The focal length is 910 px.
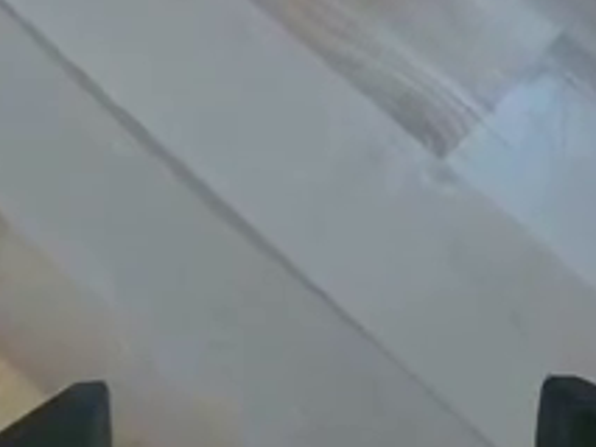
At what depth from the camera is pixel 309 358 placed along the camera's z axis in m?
0.226

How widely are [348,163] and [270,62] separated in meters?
0.034

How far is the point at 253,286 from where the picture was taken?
0.755ft

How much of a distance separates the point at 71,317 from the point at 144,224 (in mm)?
31

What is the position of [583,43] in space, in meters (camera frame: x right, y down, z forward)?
(0.069, -0.044, 0.229)

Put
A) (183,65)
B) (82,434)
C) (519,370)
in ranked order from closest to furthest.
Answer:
(82,434), (519,370), (183,65)

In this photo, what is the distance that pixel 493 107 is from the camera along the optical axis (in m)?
0.229

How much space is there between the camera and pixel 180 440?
227mm

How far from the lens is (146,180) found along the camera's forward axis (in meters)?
0.238

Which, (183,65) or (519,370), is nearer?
(519,370)

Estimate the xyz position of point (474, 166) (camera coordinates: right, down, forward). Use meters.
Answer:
(0.043, -0.014, 0.227)

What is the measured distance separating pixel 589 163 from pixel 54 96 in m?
0.139

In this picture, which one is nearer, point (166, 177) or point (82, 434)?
point (82, 434)

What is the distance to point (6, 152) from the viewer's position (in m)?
0.244

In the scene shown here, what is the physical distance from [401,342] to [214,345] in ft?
0.154

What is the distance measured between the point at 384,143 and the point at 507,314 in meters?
0.052

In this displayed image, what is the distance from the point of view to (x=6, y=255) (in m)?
0.240

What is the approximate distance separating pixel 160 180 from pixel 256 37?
0.045 meters

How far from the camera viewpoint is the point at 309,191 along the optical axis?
0.232 meters

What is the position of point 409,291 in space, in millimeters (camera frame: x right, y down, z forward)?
(27, 17, 225)

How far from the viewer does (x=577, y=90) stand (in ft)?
0.744

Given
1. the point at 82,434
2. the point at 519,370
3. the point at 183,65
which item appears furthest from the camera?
the point at 183,65

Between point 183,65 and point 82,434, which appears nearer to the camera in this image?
point 82,434
